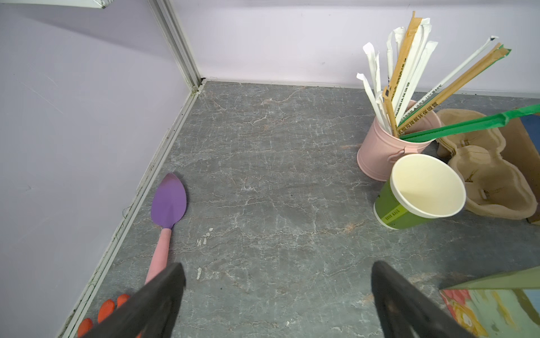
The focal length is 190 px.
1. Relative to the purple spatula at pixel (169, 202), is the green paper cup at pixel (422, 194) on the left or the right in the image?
right
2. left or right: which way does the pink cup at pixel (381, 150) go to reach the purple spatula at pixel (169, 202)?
left
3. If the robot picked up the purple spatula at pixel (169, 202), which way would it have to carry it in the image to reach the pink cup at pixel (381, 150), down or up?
up
